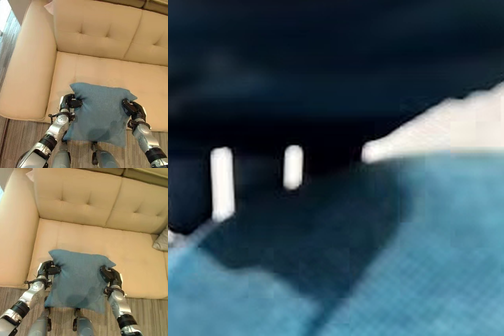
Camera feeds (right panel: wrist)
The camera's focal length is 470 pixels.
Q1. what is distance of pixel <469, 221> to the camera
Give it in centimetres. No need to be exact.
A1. 11 cm

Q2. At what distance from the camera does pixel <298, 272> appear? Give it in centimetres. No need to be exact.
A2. 11 cm

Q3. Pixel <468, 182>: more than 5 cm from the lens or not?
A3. yes

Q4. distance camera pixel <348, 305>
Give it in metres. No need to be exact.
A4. 0.10 m

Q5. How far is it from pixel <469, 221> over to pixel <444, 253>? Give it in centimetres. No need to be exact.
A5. 1 cm

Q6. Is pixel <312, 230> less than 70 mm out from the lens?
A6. no

